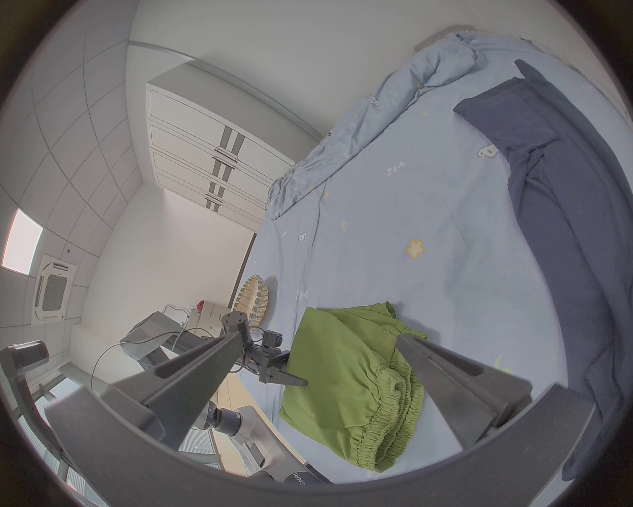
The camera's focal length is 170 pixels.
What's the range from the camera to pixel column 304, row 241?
Around 63.9 cm.
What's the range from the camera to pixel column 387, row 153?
Around 44.0 cm.
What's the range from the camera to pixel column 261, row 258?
Around 102.0 cm.
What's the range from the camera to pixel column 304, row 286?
Around 50.5 cm.
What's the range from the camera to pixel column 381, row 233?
Around 35.0 cm.
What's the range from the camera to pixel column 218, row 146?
Around 123.3 cm.
